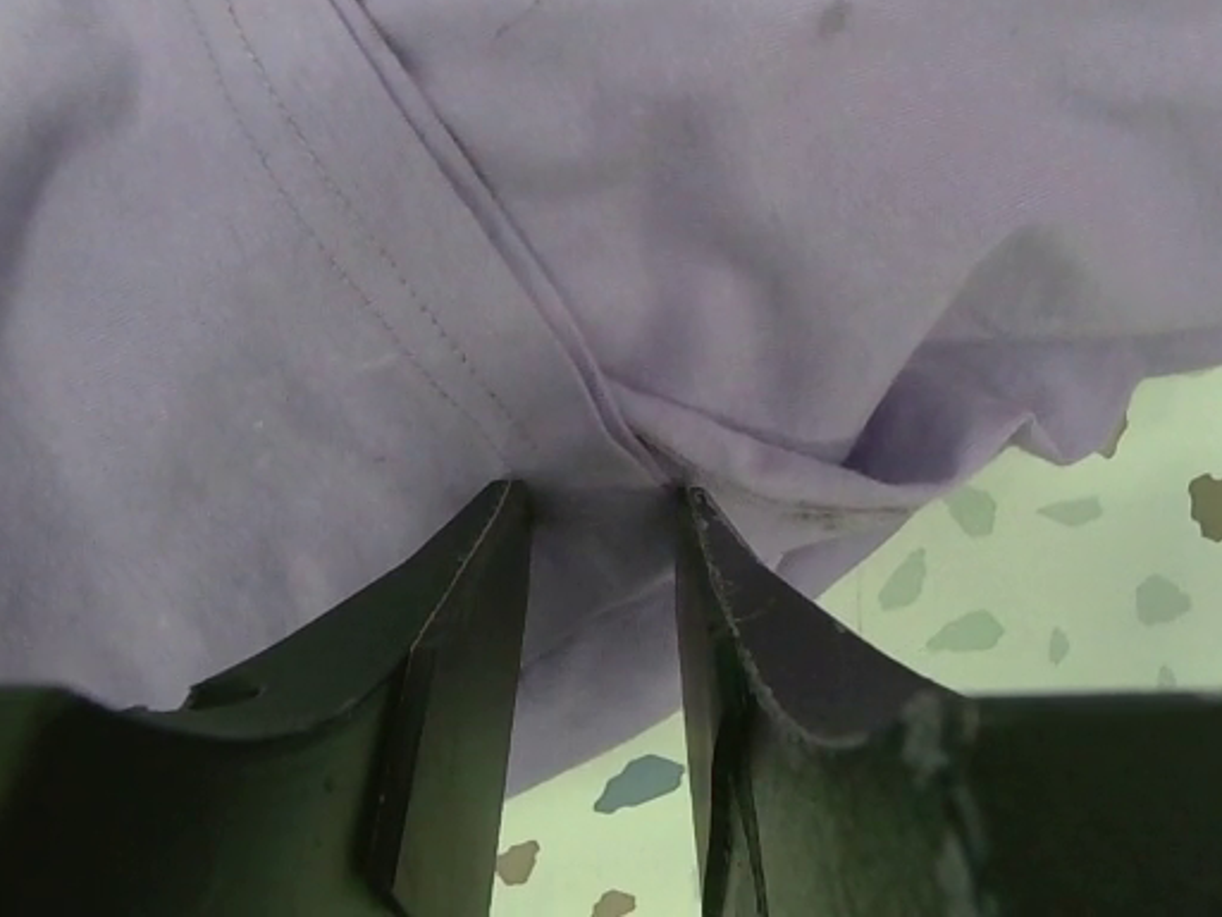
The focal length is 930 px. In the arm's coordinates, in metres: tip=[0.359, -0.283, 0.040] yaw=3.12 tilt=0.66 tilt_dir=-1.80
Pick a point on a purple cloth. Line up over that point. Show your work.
Purple cloth: at (786, 139)
Where the gripper would land: (598, 505)
Offset right in the picture ~ 0.024 m
Offset up in the picture ~ 0.057 m
Picture right, in the arm's axes = (cos(yaw), sin(yaw)) = (cos(3.12), sin(3.12)) = (-1.000, 0.022)
Picture up, in the arm's axes = (-sin(yaw), cos(yaw)) = (-0.022, -1.000)
Move = offset right * picture right + offset up * picture up = 0.024 * (-1.000, 0.022) + 0.057 * (-0.022, -1.000) = (-0.025, -0.056) m
Goal = tip + move = (0.359, -0.283) + (-0.025, -0.056) = (0.334, -0.339) m
Length of the move = sqrt((-0.025)**2 + (-0.056)**2) = 0.061 m
Lined up already (within 0.02 m)? 0.061 >= 0.02, so no
